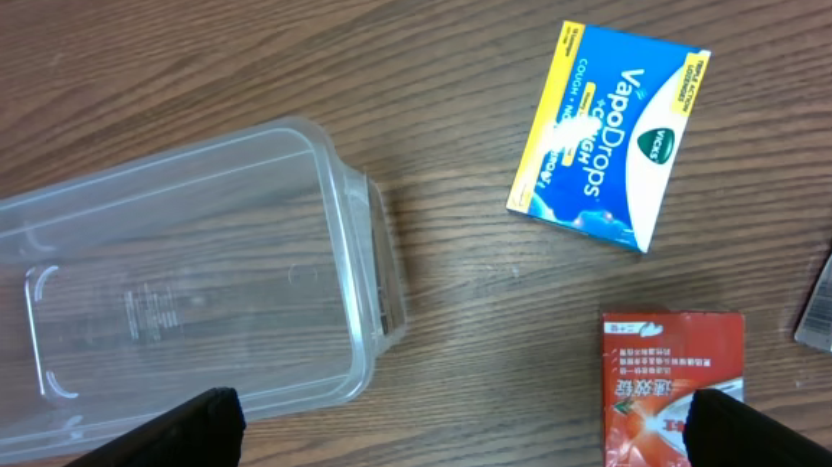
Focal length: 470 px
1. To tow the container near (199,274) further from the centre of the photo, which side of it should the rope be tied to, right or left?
left
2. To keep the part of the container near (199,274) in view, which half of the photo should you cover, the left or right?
right
